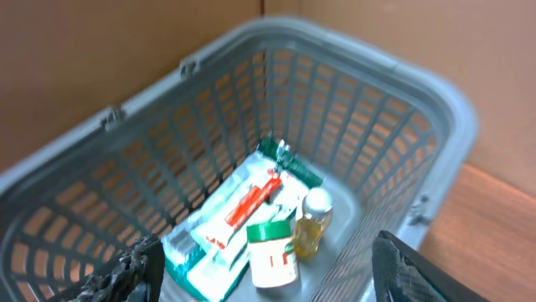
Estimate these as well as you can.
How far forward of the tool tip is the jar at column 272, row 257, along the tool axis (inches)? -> about 7.0 in
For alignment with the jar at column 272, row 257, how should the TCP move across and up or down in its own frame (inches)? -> 0.2 in to the right; 7.9 in down
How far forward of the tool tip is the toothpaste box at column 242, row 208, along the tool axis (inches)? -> about 10.8 in
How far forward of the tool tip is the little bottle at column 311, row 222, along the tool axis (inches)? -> about 7.9 in
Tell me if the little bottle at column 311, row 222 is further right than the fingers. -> yes
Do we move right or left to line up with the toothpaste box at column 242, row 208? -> left
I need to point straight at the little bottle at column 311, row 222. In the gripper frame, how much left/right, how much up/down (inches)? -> 2.1 in to the right; 6.4 in down
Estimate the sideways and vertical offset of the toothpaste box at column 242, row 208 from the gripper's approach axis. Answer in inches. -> 1.7 in to the left; 7.8 in down
